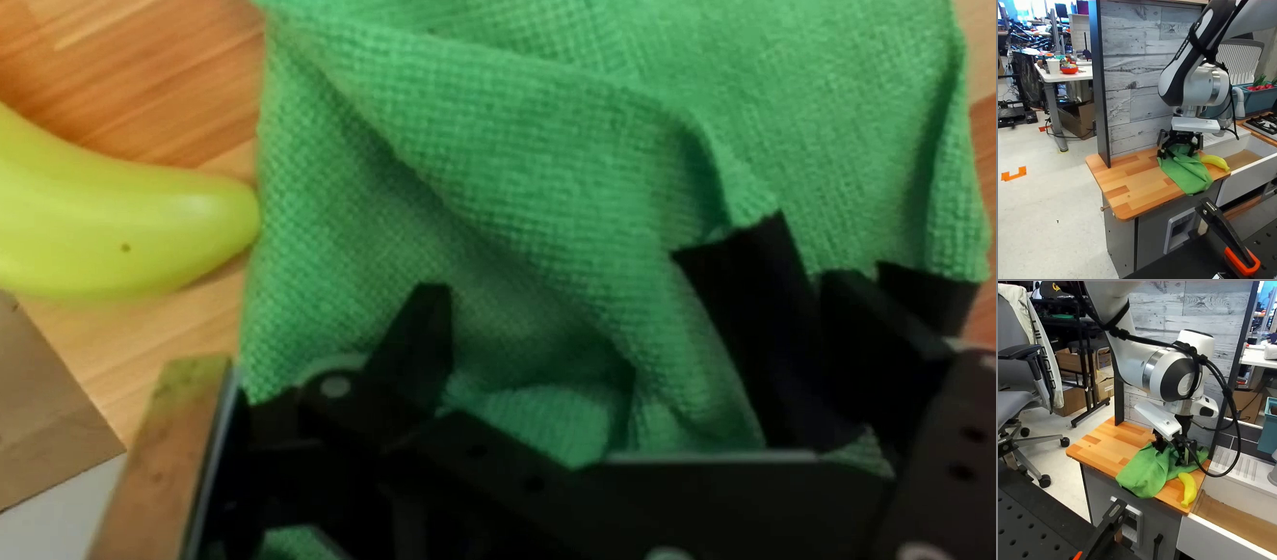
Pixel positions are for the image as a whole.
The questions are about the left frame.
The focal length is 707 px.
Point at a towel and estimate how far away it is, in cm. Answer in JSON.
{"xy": [494, 104], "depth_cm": 12.7}
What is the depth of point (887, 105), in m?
0.149
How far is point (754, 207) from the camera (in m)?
0.141
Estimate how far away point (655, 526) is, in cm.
7.4
